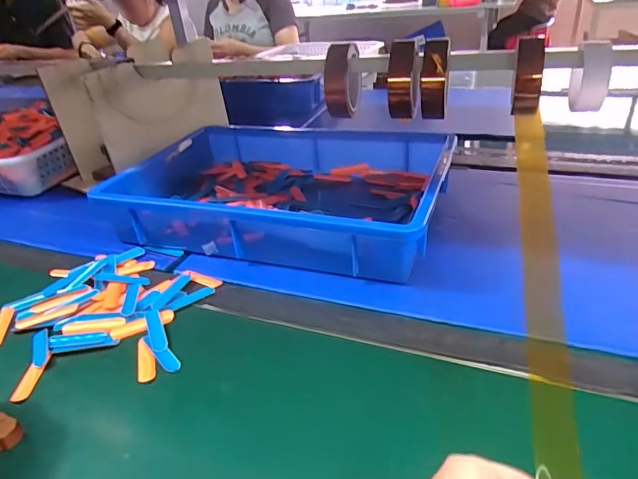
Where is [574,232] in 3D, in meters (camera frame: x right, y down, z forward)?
(0.306, -0.009, 0.556)

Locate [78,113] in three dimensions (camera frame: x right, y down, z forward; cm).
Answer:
(-43.3, -22.7, 83.6)

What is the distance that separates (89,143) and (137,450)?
676 mm

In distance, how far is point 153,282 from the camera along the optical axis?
55.7 cm

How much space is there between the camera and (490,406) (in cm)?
37.7

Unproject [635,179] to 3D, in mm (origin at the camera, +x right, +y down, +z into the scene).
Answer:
(455, -87, 669)

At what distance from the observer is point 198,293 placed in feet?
1.731

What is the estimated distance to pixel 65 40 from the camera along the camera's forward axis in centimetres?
236.7

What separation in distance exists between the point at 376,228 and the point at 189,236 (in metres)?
0.290

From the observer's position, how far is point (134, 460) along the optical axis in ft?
1.167

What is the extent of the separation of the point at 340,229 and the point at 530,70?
0.304 metres

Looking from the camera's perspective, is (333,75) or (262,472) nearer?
(262,472)

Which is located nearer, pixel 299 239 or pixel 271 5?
pixel 299 239

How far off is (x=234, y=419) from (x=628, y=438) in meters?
0.285

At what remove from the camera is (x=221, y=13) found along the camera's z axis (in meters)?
1.870

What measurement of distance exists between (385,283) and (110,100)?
0.513 metres

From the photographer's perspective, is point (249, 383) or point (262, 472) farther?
point (249, 383)

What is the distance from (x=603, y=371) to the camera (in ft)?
1.266

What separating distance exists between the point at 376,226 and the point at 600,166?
1.534 feet

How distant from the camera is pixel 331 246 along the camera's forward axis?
50.3 centimetres

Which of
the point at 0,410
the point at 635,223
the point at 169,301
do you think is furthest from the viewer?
the point at 635,223

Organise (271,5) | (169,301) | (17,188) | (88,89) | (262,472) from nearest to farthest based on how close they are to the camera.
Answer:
(262,472)
(169,301)
(88,89)
(17,188)
(271,5)

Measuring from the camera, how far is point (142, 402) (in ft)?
1.310
